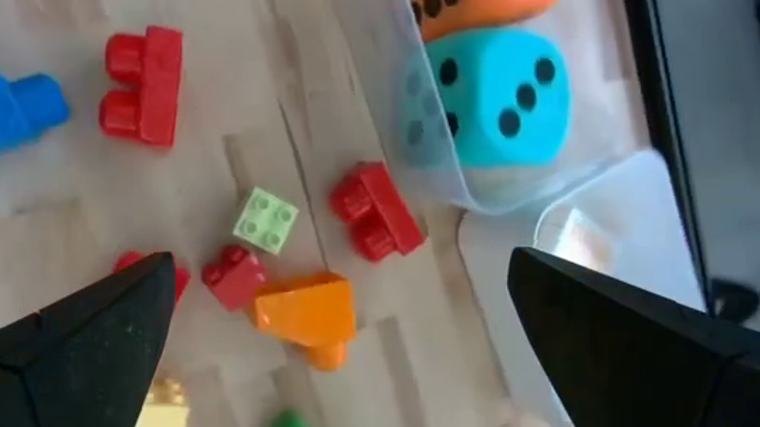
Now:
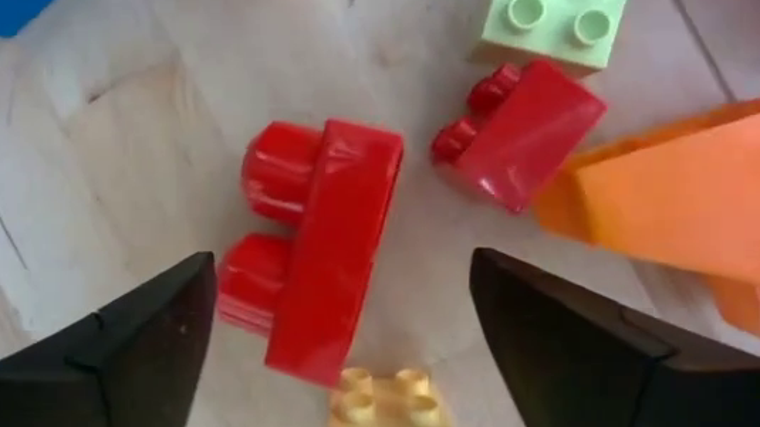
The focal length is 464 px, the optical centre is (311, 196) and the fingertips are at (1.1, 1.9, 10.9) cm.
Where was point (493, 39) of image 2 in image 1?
[237, 234]
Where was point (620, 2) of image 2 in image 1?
[286, 232]
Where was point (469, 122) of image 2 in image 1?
[219, 271]
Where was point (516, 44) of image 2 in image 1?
[245, 238]
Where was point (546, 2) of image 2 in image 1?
[258, 226]
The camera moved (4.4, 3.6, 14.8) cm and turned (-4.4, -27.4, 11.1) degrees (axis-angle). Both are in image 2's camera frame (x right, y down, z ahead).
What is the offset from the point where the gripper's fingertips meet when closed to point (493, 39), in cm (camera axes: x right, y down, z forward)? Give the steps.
Same point in image 1: (237, 234)
Lens distortion: small
Corrected for the turn = (237, 234) rotated by (4.4, 27.4, -11.1) degrees = (469, 190)
Disparity in y = 190 - 39 = 151 px
Pixels from centre = 190 - 196 = -6 px
Depth = (focal length × move down - pixels from centre × move ahead) / disparity = (464 × 3.6 - (-6) × 14.8) / 151 = (1670.4 - (-88.8)) / 151 = 1759.2 / 151 = 11.7 cm
Right of the camera = (x - centre x) × depth / focal length = (493 - 311) × 11.7 / 464 = 4.6 cm
Down from the camera = (y - centre y) × depth / focal length = (39 - 196) × 11.7 / 464 = -4.0 cm
Offset = (right, down, depth) - fingertips = (4.6, -4.0, 11.7) - (1.1, 1.9, 10.9) = (3.5, -5.9, 0.8) cm
Between the fingers? no
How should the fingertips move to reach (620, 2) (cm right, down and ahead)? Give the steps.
Same point in image 1: (286, 232)
Lens distortion: small
Corrected for the turn = (286, 232) rotated by (4.4, 27.4, -11.1) degrees = (524, 179)
Disparity in y = 179 - 2 = 177 px
Pixels from centre = 179 - 196 = -17 px
Depth = (focal length × move down - pixels from centre × move ahead) / disparity = (464 × 3.6 - (-17) × 14.8) / 177 = (1670.4 - (-251.6)) / 177 = 1922 / 177 = 10.9 cm
Right of the camera = (x - centre x) × depth / focal length = (620 - 311) × 10.9 / 464 = 7.3 cm
Down from the camera = (y - centre y) × depth / focal length = (2 - 196) × 10.9 / 464 = -4.6 cm
Offset = (right, down, depth) - fingertips = (7.3, -4.6, 10.9) - (1.1, 1.9, 10.9) = (6.2, -6.5, 0.0) cm
Between the fingers? no
